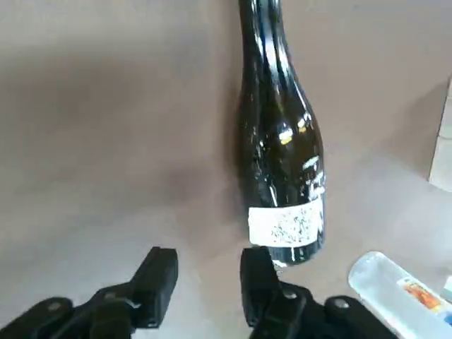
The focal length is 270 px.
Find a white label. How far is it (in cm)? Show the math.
Position in the image: (292, 226)
Opposite edges: (249, 230), (322, 220)
Span in the image = √((322 − 249)² + (230 − 220)²) = 74 px
True span ≈ 7.4 cm
Depth = focal length × true span ÷ span in the image = 270 × 7.4 ÷ 74 = 27.0 cm
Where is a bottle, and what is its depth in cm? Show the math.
Position in the image: (280, 148)
Opposite edges: (238, 135), (319, 129)
Span in the image = √((319 − 238)² + (135 − 129)²) = 81 px
True span ≈ 7.0 cm
Depth = focal length × true span ÷ span in the image = 270 × 7.0 ÷ 81 = 23.3 cm
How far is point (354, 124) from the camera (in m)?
0.354
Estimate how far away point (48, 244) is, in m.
0.244
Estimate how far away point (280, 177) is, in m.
0.235
